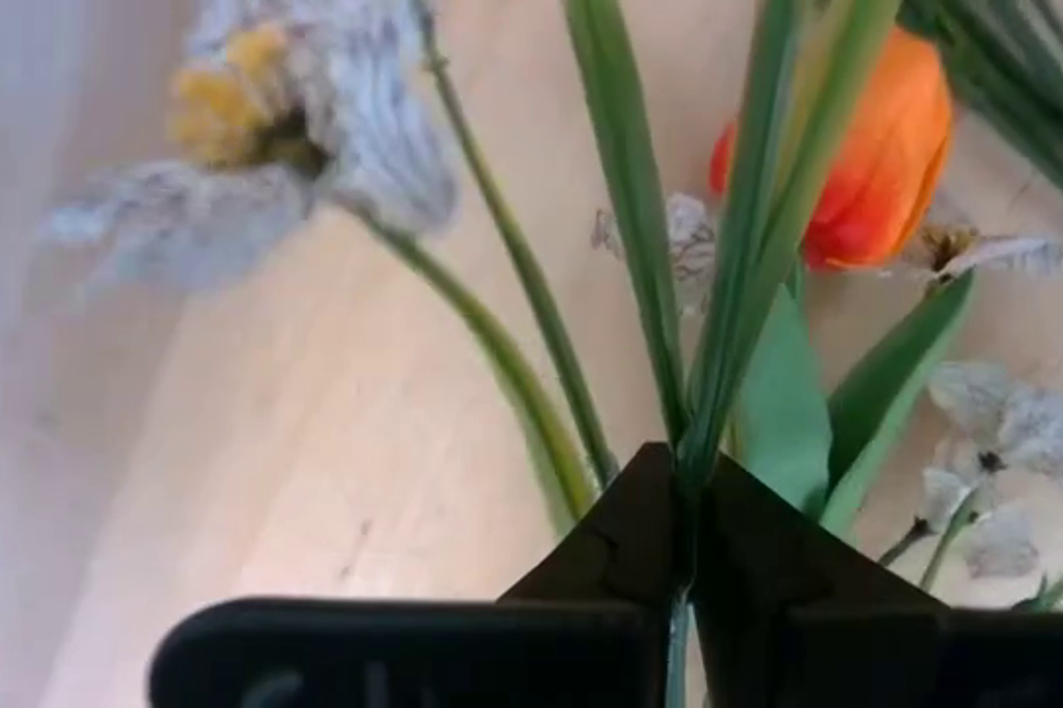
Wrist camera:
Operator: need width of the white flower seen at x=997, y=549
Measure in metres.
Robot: 0.015 metres
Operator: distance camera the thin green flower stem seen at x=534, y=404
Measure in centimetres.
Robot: 15.6 centimetres
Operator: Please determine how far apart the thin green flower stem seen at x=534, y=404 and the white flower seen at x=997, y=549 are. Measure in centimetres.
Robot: 11.1 centimetres
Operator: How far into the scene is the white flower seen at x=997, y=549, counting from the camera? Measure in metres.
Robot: 0.142 metres
